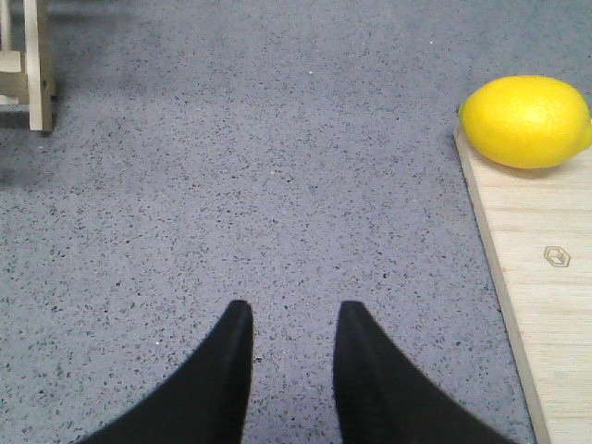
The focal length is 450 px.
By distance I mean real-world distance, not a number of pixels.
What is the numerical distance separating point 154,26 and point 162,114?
0.137 meters

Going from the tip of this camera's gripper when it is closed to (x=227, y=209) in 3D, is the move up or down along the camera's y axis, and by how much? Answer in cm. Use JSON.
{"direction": "up", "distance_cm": 2.8}

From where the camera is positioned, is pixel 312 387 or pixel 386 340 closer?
pixel 386 340

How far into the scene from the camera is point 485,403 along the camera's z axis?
0.273 meters

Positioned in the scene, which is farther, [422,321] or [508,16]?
[508,16]

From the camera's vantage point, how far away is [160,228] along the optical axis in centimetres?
34.0

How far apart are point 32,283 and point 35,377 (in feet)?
0.216

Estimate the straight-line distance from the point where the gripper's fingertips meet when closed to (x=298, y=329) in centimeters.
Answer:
18.7

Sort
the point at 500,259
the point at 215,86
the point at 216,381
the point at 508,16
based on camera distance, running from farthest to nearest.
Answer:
the point at 508,16 > the point at 215,86 > the point at 500,259 > the point at 216,381

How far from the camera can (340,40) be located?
0.484 metres

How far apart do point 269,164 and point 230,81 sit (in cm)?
11.1

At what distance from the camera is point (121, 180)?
366 millimetres

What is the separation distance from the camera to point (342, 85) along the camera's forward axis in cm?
44.1

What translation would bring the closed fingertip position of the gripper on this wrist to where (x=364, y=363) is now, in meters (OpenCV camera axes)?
(0.013, -0.004, -0.032)

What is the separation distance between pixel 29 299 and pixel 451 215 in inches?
12.03

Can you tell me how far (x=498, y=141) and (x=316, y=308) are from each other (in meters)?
0.175

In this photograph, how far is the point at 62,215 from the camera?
34.5 cm

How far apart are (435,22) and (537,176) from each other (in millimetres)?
238

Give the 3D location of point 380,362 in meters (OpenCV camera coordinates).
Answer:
(0.015, 0.029, 0.084)

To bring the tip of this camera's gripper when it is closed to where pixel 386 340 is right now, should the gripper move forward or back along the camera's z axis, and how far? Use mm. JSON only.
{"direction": "back", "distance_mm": 25}

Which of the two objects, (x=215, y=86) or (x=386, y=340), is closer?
(x=386, y=340)

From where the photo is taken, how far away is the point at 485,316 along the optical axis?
12.00 inches

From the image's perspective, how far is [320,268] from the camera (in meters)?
0.323

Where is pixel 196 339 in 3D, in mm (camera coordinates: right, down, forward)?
(-64, 86, 292)

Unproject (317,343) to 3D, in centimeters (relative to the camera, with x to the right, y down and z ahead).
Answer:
(1.4, 8.9, 29.2)

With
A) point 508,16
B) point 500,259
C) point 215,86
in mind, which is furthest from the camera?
point 508,16

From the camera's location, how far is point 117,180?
36.5 centimetres
